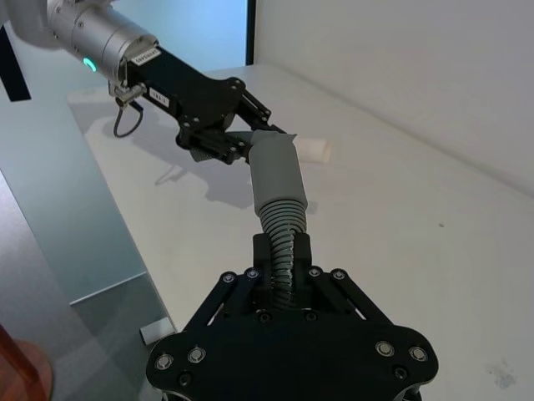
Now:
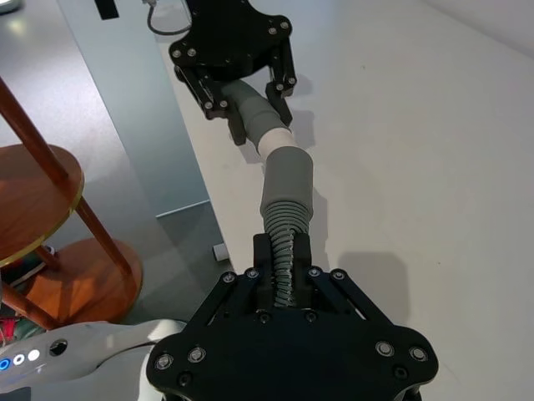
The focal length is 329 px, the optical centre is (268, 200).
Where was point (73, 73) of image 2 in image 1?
out of view
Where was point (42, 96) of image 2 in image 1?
out of view
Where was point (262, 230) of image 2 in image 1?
hidden
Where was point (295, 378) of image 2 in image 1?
on the gripper
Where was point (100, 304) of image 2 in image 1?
out of view
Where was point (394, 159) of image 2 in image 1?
[323, 230]
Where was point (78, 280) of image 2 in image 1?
out of view
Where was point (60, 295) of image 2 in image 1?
out of view
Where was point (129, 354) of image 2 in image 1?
out of view
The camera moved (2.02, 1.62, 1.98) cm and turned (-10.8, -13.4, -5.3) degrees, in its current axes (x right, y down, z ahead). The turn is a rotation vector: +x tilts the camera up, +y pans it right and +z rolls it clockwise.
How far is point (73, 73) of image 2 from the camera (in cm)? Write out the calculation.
In image 1: out of view, so can't triangulate
Estimated depth ≈ 250.7 cm
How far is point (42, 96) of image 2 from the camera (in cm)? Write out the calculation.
In image 1: out of view, so can't triangulate
Estimated depth ≈ 238.7 cm
